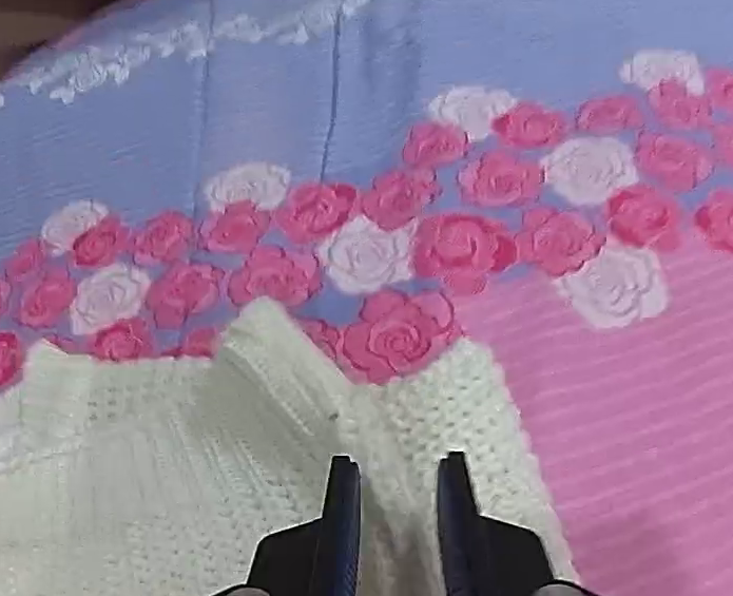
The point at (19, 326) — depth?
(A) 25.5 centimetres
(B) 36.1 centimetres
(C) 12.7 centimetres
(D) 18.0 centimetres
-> (A)
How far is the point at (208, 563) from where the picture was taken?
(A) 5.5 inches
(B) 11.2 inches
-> (A)
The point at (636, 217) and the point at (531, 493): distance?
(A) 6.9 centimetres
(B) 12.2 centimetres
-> (B)
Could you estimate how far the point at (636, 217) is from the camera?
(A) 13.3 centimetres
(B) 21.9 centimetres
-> (B)
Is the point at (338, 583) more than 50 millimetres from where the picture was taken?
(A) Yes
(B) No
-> (A)
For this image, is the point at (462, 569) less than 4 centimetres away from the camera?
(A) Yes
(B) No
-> (B)
